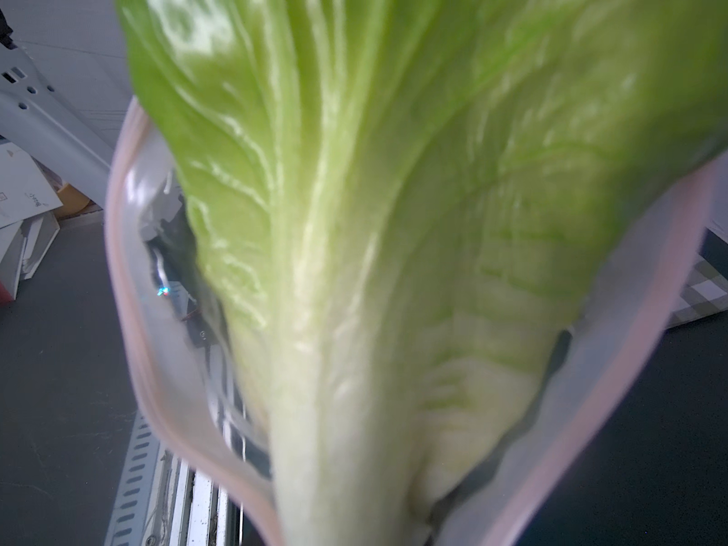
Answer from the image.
What's the camera depth reading for pixel x=119, y=447? Tell me briefly.
=> The z-distance from the camera to pixel x=119, y=447 is 382 mm.
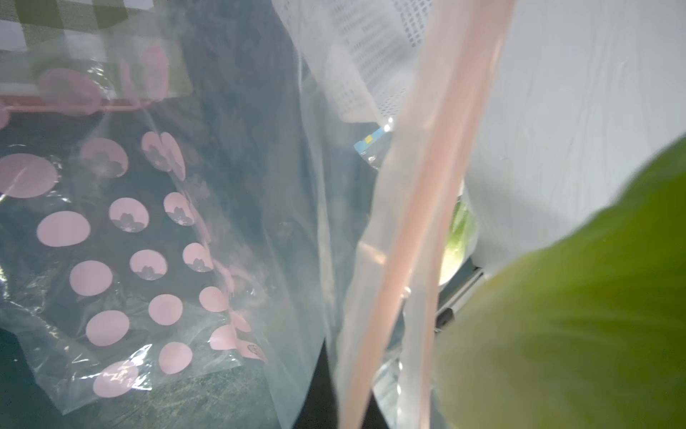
What's the camera depth reading for pixel x=61, y=243? Tell me briefly.
=> The z-distance from the camera to pixel x=61, y=243 is 201 mm.
